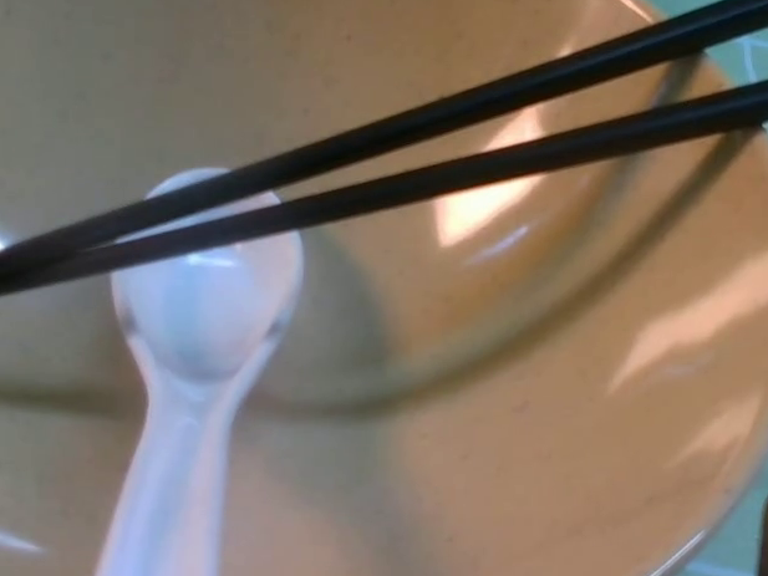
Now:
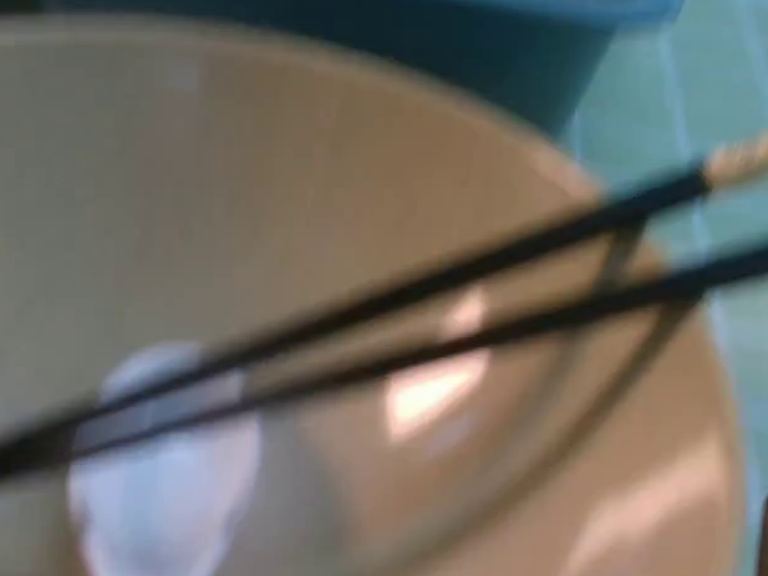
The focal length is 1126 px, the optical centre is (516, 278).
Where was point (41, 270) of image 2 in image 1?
[79, 75]
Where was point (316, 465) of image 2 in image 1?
[359, 283]
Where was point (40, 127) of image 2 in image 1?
out of view
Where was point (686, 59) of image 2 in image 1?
out of view
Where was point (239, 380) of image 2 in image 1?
[281, 193]
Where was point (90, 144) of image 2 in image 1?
out of view
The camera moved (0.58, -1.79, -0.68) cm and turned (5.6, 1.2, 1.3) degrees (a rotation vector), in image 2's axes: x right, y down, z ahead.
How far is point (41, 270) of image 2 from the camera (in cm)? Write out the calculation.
In image 1: (79, 75)
Lens distortion: small
Corrected for the turn = (79, 75) rotated by (-5.6, -1.2, -1.3) degrees = (54, 196)
Disparity in y = 196 - 270 = -74 px
Pixels from centre = 196 - 278 = -82 px
Depth = (focal length × move down - pixels from centre × move ahead) / disparity = (1126 × (-1.79) - (-82) × (-0.68)) / (-74) = (-2015.54 - 55.76) / (-74) = -2071.3 / (-74) = 28.0 cm
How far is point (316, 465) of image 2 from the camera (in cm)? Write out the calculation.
In image 1: (359, 283)
Lens distortion: small
Corrected for the turn = (359, 283) rotated by (-5.6, -1.2, -1.3) degrees = (335, 398)
Disparity in y = 398 - 465 = -67 px
Pixels from centre = 398 - 278 = 120 px
Depth = (focal length × move down - pixels from centre × move ahead) / disparity = (1126 × (-1.79) - 120 × (-0.68)) / (-67) = (-2015.54 - (-81.6)) / (-67) = -1933.94 / (-67) = 28.9 cm
